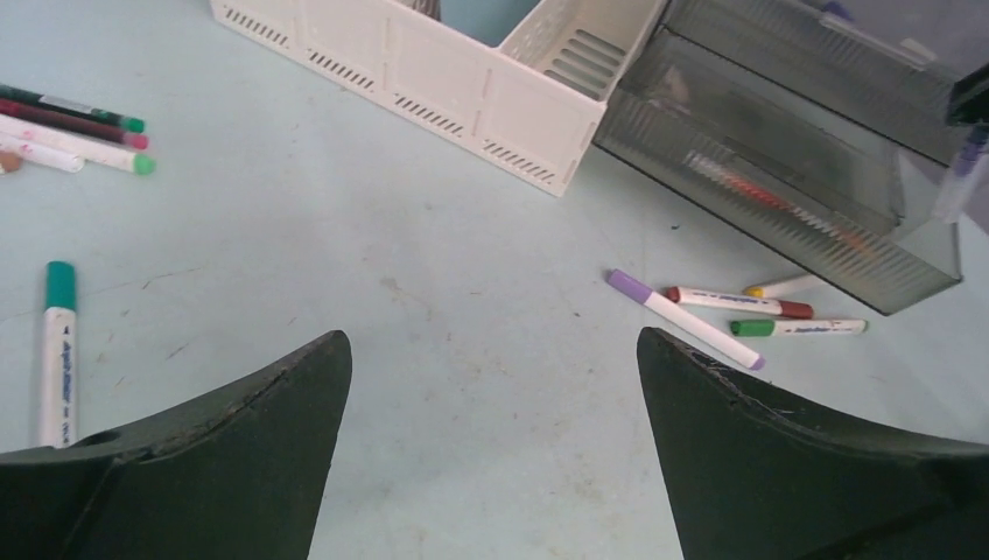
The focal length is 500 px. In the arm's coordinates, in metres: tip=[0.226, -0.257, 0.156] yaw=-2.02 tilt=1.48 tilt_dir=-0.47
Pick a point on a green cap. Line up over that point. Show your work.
Green cap: pixel (60, 292)
Spot straight below the gripper: (426, 466)
Gap right in the picture: about -0.202 m
Gap up in the picture: about 0.076 m
Picture right, in the arm's axes = (cos(yaw), sin(yaw)) = (cos(-2.02), sin(-2.02)) = (-0.434, -0.901)
Picture up, in the arm's axes = (-sin(yaw), cos(yaw)) = (0.901, -0.434)
Move = gap right * picture right + gap up * picture up = -0.202 * (-0.434, -0.901) + 0.076 * (0.901, -0.434) = (0.156, 0.149) m
Target = tip + move = (0.226, -0.257) + (0.156, 0.149) = (0.382, -0.108) m
Length of the move = sqrt(0.156^2 + 0.149^2) = 0.216 m
Lined up before moving (within 0.02 m)? 0.216 >= 0.02, so no
